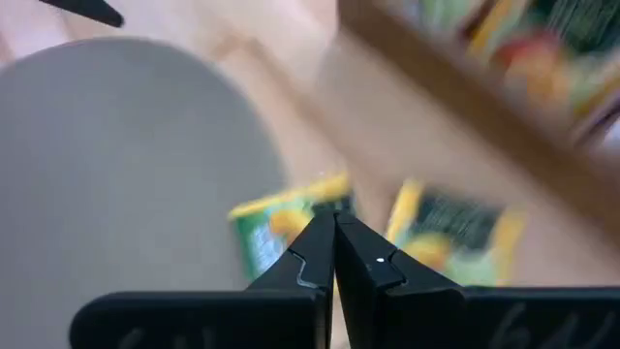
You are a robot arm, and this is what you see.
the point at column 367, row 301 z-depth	7.1 cm
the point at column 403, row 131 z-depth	20.0 cm
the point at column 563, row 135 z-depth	14.2 cm
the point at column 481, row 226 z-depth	17.1 cm
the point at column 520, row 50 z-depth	15.5 cm
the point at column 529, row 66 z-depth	15.4 cm
